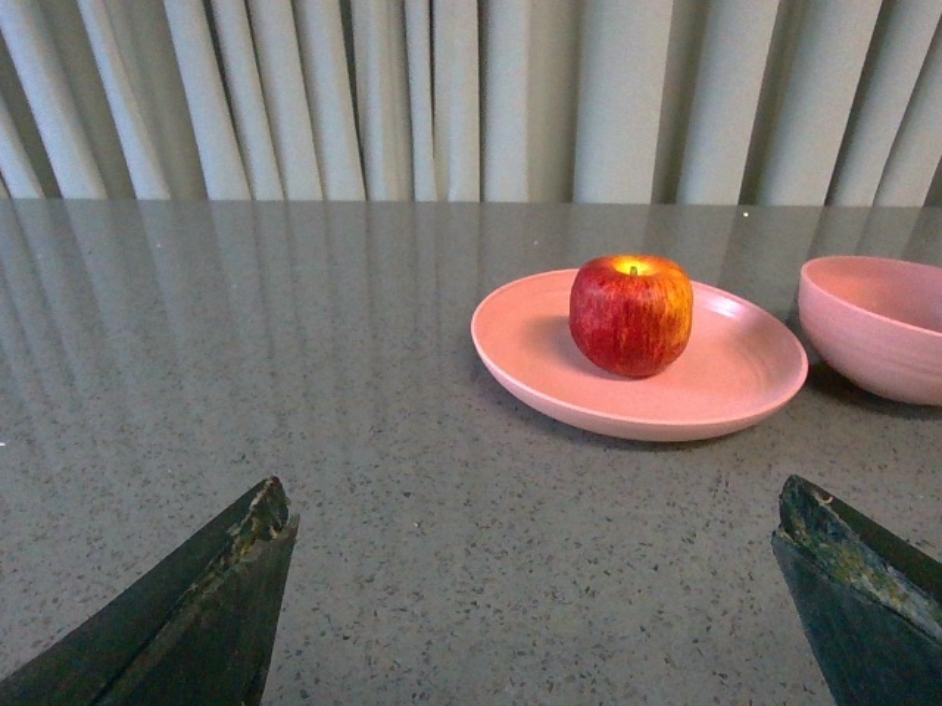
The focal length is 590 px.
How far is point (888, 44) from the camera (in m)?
0.609
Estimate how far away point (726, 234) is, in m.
0.622
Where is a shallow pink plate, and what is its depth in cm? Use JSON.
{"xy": [736, 375], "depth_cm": 34.6}
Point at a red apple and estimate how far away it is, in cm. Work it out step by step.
Location: (632, 315)
Edge pixels: (570, 316), (692, 316)
Size in the image = 692 - 570 = 122 px
Actual size: about 6.7 cm
Depth = focal length * actual size / size in the image = 590 * 6.7 / 122 = 32.4 cm
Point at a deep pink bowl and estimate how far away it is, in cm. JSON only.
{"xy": [876, 325], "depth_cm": 29.6}
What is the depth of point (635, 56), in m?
0.630
